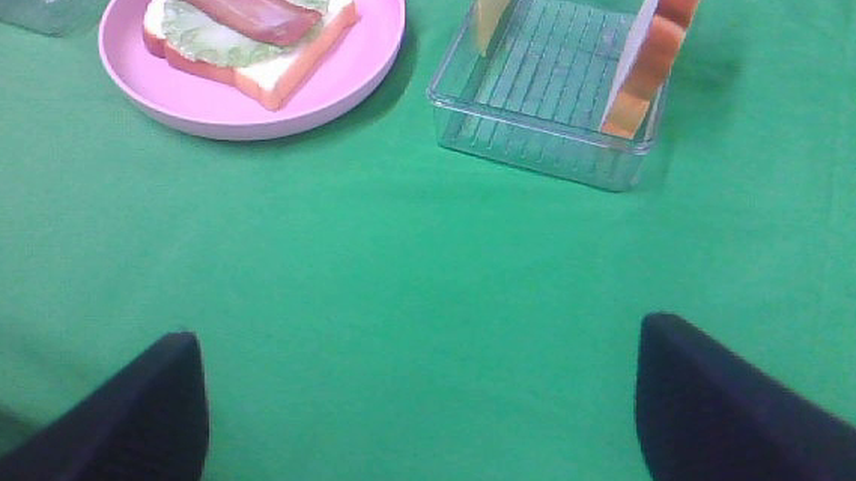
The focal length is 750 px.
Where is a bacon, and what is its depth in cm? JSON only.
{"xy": [236, 3], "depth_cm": 51.4}
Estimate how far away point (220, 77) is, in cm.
50.5
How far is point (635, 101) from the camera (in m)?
0.441
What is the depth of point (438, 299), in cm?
40.6
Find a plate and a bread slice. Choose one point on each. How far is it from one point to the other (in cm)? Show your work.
Plate: at (196, 105), depth ≈ 49.9 cm
Bread slice: at (270, 80), depth ≈ 48.6 cm
Offset across the image ≈ 5.3 cm
Depth offset = 49.9 - 48.6 = 1.3 cm
Total distance = √(offset across the image² + depth offset²) = √(5.3² + 1.3²) = 5.5 cm
